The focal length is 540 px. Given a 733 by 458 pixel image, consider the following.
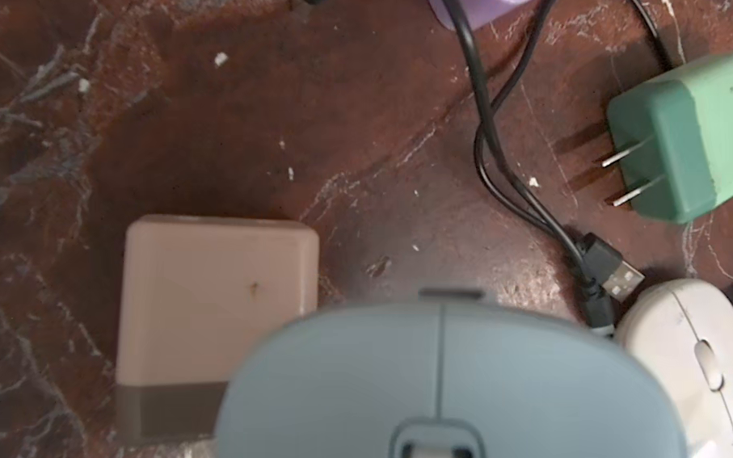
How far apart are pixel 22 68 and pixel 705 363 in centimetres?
20.7

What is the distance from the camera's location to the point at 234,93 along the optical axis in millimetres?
146

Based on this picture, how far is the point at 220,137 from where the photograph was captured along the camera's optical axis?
0.146 metres

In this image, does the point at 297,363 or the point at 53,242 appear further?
the point at 53,242

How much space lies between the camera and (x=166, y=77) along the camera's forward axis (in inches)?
5.57

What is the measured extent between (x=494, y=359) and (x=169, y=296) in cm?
8.4

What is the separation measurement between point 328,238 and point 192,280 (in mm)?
43

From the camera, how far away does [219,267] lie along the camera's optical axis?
0.407 feet

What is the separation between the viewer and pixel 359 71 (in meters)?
0.153

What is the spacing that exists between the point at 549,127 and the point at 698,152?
0.151 feet

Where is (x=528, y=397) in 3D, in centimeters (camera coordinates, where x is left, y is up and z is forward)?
(-1.8, -1.7, 5.7)

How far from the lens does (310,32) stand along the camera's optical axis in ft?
0.487

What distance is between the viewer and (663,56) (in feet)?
0.586

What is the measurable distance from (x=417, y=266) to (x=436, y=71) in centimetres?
5.5

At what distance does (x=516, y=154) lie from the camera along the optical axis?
0.553ft

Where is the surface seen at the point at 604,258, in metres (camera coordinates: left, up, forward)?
(-0.079, -0.009, 0.171)

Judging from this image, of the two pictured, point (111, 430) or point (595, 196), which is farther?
point (595, 196)

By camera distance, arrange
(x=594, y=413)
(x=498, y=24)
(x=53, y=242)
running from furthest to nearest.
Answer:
(x=498, y=24), (x=53, y=242), (x=594, y=413)

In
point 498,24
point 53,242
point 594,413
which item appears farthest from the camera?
point 498,24

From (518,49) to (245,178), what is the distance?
9.0 cm

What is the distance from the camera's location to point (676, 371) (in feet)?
0.547

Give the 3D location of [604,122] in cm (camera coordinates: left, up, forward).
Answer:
(-8.2, 3.4, 17.6)

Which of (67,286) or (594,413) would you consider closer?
(594,413)
